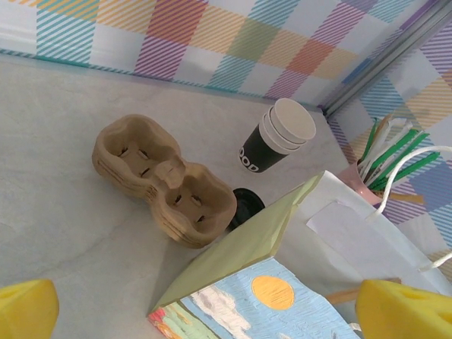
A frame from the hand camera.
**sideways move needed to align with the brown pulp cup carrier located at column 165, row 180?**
0.052 meters to the left.

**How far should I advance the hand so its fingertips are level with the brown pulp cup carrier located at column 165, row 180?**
0.299 meters.

